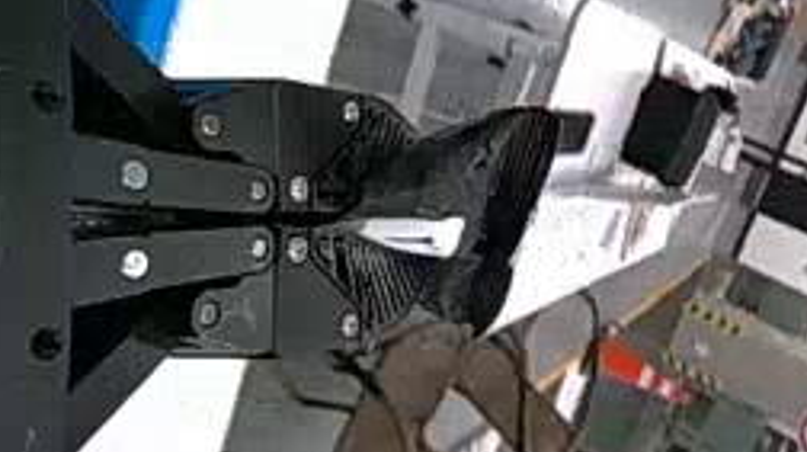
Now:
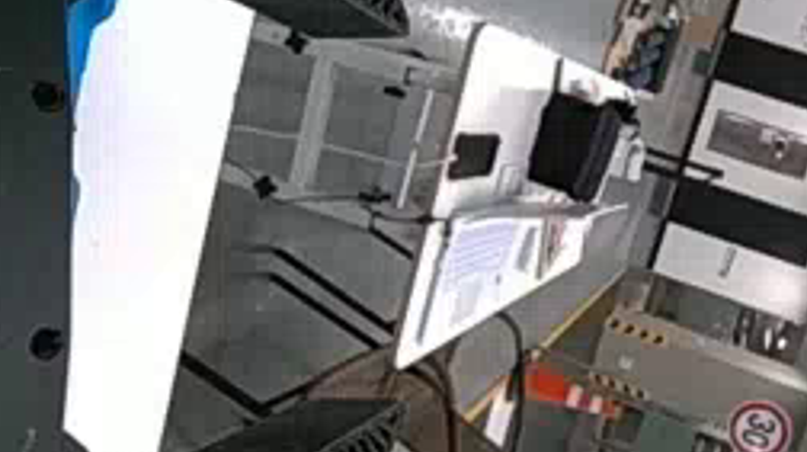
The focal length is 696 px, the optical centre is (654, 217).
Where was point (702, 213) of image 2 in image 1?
[793, 207]
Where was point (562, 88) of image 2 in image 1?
[663, 70]
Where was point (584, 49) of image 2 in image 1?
[688, 32]
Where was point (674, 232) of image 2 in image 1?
[762, 224]
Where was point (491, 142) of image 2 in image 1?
[586, 120]
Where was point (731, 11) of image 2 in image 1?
out of view
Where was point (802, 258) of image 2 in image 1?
out of view
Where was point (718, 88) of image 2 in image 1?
out of view
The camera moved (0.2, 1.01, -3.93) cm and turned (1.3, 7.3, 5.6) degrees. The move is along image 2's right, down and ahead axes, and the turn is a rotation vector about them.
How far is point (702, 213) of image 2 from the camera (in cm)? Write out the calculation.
Same point in image 1: (793, 207)
Lens distortion: small
With the camera's turn undone = (793, 207) rotated by (-1.3, -7.3, -5.6) degrees = (702, 214)
Disparity in y = 214 − 213 = 1 px, too small to triangulate
Estimated depth ≈ 937.3 cm
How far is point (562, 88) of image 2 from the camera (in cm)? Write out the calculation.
Same point in image 1: (663, 70)
Lens distortion: small
With the camera's turn undone = (663, 70) rotated by (-1.3, -7.3, -5.6) degrees = (561, 90)
Disparity in y = 90 − 88 = 2 px, too small to triangulate
Estimated depth ≈ 154.3 cm
